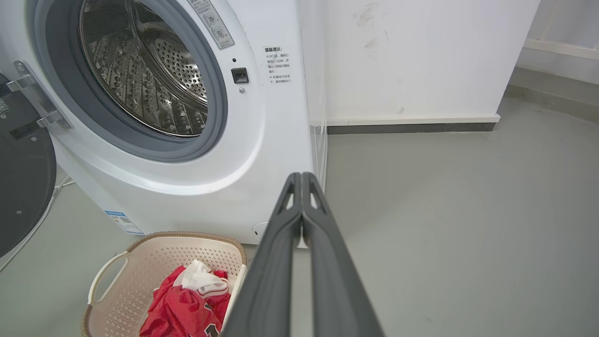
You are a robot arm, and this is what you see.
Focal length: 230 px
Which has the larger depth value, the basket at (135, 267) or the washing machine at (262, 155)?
The basket.
